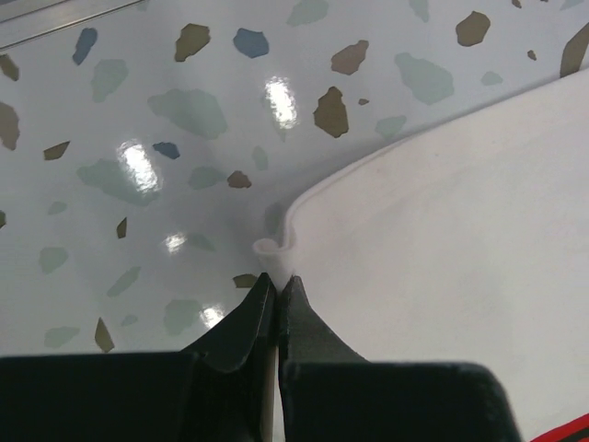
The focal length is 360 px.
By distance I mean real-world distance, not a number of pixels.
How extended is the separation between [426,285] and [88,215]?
0.571 feet

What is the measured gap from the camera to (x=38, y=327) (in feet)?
0.55

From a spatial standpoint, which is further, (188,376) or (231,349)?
(231,349)

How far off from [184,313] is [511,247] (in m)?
0.18

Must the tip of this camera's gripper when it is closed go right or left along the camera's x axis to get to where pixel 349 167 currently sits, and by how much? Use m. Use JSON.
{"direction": "right", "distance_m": 0.032}

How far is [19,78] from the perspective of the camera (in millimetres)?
147

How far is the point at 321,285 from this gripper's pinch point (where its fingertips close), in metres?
0.04

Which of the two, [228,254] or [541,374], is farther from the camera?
[541,374]

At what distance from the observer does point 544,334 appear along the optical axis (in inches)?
8.64

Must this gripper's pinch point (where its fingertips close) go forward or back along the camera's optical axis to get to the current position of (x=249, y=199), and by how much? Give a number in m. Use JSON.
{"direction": "forward", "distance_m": 0.025}

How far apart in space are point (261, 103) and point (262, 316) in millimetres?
105

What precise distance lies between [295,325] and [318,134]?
0.11 meters

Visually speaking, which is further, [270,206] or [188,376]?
[270,206]

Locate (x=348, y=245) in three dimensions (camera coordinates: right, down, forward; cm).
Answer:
(2.5, 1.1, 18.5)

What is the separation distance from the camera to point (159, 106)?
15.8 cm

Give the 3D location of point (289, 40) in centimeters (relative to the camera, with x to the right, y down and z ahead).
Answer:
(-0.5, -8.3, 16.2)

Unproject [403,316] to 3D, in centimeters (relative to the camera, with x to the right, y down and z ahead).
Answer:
(5.7, 5.1, 19.9)

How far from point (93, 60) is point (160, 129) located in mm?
38

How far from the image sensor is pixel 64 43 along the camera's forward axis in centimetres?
14.7

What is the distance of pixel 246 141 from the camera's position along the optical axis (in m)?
0.17

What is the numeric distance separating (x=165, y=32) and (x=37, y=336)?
15.2cm

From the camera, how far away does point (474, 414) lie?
3.0cm

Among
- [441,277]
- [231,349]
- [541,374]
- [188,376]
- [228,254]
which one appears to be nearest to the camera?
[188,376]

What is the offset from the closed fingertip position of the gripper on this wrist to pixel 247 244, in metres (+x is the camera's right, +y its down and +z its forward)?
(-0.018, -0.014, 0.029)

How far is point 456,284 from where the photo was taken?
0.20 meters

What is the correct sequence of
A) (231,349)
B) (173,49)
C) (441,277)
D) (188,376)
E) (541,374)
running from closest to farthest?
(188,376) < (231,349) < (173,49) < (441,277) < (541,374)

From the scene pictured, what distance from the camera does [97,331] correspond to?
6.80 inches
